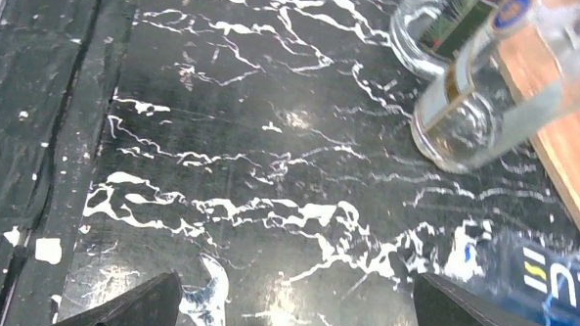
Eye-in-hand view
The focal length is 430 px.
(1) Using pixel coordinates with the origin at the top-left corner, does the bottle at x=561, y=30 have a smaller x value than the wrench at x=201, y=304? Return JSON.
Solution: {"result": "no"}
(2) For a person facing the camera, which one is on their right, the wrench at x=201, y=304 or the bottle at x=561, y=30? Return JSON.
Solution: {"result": "the wrench"}
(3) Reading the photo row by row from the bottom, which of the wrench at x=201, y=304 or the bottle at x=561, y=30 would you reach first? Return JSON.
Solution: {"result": "the wrench"}
